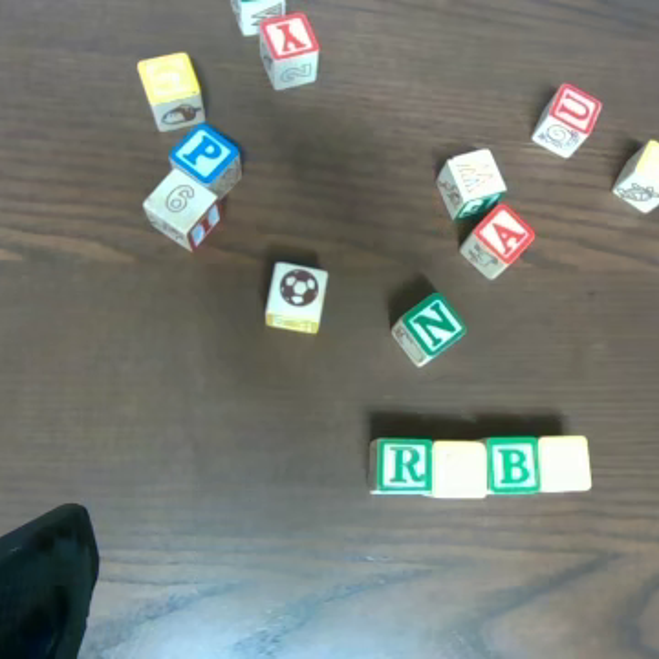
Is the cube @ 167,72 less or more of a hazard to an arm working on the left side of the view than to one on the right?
more
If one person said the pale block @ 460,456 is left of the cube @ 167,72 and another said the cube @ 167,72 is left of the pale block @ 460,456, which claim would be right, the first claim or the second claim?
the second claim
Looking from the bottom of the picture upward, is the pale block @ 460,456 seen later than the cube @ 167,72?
no
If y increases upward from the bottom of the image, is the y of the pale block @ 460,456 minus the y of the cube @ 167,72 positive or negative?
negative
